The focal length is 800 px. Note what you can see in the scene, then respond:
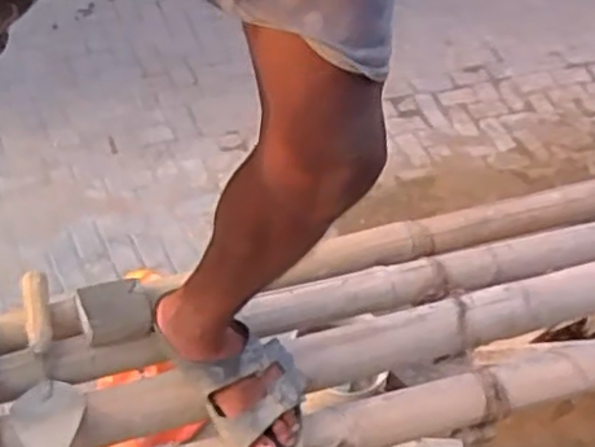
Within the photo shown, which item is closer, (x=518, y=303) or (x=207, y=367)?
(x=207, y=367)

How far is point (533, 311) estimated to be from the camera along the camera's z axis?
1.121 m

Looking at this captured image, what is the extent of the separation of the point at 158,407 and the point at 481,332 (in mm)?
427

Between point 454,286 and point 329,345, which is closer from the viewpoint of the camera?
point 329,345

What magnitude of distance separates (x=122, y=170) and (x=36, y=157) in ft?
1.037

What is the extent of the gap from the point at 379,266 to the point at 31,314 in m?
0.466

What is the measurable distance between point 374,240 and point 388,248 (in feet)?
0.080

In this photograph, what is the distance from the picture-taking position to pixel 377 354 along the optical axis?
1019 millimetres

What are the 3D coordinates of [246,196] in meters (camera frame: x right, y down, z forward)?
(-0.047, -0.025, 0.740)

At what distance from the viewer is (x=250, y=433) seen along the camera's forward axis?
913 millimetres

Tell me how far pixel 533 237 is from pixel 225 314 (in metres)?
0.503

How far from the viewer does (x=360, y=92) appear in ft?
1.988

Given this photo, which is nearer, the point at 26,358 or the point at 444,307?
the point at 26,358

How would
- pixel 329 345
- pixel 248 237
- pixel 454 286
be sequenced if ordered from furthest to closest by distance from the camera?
pixel 454 286 > pixel 329 345 > pixel 248 237

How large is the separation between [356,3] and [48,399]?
57.6 centimetres

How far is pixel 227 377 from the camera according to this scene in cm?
91.9

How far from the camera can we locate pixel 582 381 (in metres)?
1.064

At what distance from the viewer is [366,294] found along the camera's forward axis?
108.8 cm

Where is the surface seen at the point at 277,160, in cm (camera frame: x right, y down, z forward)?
(-1.7, -4.9, 63.6)

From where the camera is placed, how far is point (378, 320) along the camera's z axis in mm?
1030

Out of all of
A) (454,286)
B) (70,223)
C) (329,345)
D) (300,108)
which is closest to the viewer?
(300,108)

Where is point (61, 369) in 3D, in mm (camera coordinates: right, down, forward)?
(-282, 176, 931)

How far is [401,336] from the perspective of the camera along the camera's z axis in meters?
1.037
